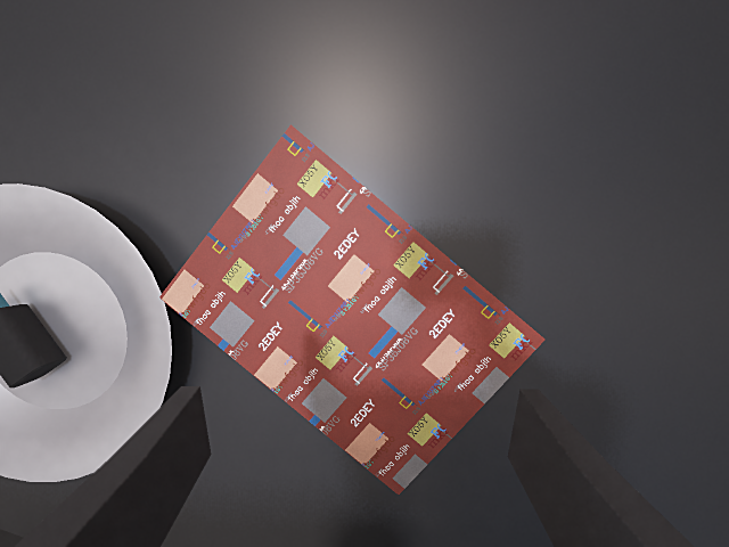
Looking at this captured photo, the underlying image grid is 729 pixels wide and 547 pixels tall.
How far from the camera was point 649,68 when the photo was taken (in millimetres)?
179

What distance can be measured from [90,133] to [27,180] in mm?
52

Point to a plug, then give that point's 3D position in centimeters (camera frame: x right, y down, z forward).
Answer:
(25,345), at (-20.2, 4.3, 19.0)

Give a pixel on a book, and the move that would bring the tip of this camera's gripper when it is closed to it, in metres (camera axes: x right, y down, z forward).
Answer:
[349, 312], offset (-0.007, -0.021, 0.081)

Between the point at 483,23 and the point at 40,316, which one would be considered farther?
the point at 40,316

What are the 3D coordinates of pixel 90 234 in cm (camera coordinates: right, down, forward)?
(-16.3, -2.3, 19.1)

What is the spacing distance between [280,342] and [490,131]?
0.557ft

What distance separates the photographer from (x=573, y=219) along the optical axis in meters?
0.188

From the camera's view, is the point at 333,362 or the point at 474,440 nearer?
the point at 333,362

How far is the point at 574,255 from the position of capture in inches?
7.49

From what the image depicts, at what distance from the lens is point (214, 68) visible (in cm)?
19.2

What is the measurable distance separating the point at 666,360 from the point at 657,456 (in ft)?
0.201

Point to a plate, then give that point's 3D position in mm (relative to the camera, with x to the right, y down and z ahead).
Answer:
(90, 329), at (-177, 36, 206)

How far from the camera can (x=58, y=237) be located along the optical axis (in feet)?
0.646

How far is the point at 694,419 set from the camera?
0.195 meters

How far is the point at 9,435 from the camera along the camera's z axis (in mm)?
207

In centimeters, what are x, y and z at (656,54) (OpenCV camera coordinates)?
(16.3, -12.2, 17.8)

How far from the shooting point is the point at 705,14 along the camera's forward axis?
17.5 centimetres

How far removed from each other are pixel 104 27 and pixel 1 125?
9.1 centimetres
